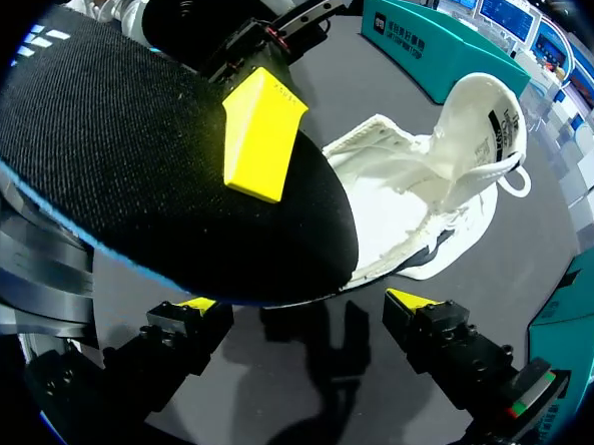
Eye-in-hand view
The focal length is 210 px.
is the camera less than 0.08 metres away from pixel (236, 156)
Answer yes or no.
yes
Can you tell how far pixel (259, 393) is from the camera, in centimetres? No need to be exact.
around 15 centimetres
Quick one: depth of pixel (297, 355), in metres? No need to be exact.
around 0.17 metres
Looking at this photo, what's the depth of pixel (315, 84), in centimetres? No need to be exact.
around 30 centimetres
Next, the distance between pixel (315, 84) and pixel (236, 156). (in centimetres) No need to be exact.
around 33 centimetres
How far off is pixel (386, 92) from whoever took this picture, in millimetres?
around 287 millimetres
